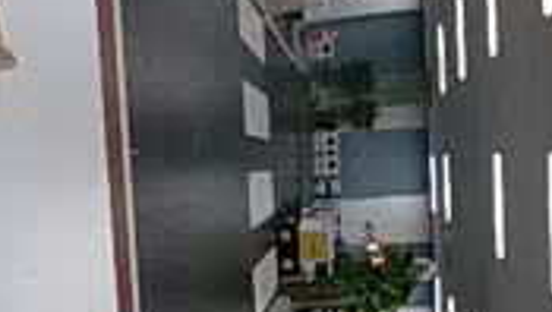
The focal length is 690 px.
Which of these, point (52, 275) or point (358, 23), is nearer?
point (52, 275)

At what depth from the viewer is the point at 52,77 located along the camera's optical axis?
498 mm

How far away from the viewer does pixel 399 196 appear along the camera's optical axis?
12.720 m

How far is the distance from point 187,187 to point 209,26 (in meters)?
1.570

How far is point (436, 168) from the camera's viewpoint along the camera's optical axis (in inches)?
495.62

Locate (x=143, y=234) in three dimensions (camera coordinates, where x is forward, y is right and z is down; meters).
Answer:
(3.363, -0.669, 0.395)

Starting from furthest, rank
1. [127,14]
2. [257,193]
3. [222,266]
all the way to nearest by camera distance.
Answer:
1. [257,193]
2. [222,266]
3. [127,14]

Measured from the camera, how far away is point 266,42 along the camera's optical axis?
905.6 centimetres

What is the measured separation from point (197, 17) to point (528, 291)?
184.39 inches

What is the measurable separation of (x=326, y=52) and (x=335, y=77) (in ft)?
1.614

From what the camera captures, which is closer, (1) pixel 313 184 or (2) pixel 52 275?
(2) pixel 52 275

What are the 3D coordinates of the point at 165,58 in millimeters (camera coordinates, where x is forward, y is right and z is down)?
(4004, -657, -570)

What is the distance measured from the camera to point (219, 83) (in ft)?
18.368

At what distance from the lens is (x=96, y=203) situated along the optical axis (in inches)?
22.23

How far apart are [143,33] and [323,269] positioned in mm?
6153

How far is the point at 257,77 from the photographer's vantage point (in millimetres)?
7915

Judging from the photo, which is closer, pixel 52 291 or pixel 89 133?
pixel 52 291

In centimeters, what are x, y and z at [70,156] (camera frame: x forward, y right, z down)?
(52.1, -16.1, 0.0)

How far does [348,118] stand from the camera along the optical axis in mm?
12824

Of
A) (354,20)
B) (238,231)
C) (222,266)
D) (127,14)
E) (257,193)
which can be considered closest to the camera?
(127,14)

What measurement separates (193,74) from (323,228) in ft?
14.875

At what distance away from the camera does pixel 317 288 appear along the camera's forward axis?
345.98 inches

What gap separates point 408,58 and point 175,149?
9.208 meters
